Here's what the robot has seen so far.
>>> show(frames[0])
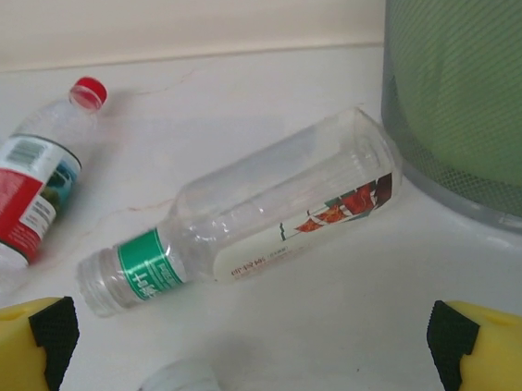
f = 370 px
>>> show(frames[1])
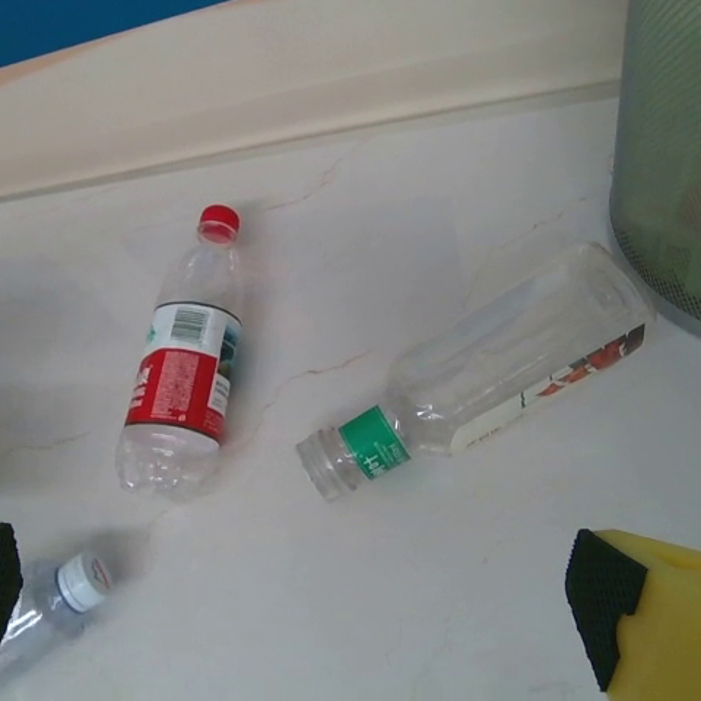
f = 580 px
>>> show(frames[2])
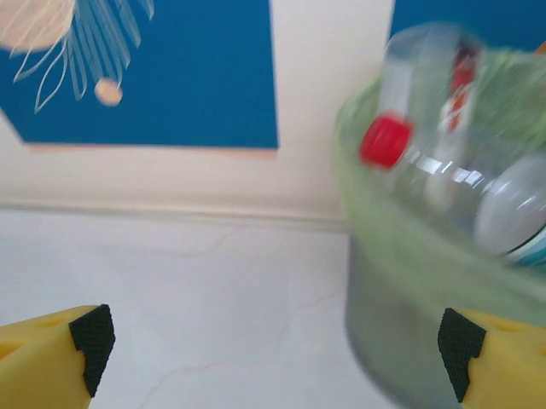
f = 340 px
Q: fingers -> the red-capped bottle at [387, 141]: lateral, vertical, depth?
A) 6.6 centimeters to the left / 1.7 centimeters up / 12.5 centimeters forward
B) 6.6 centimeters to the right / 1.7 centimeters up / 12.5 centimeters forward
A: B)
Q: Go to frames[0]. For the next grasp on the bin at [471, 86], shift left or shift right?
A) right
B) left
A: A)
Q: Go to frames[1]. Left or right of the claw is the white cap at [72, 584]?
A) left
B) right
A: A)
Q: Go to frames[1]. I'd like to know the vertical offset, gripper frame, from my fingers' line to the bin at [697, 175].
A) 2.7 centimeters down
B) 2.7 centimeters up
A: B)
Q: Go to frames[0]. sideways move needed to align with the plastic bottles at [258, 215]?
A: 0.4 centimeters to the right
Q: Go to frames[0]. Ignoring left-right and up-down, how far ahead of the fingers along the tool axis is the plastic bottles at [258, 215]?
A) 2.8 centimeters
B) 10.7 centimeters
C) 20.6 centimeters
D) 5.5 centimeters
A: B)
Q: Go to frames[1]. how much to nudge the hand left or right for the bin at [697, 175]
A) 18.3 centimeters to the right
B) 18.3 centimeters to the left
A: A)
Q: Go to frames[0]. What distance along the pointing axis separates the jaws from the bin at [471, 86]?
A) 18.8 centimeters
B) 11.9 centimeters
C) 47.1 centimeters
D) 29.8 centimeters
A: B)
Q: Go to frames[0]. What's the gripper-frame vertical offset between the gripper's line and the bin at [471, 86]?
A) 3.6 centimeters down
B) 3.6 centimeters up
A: B)
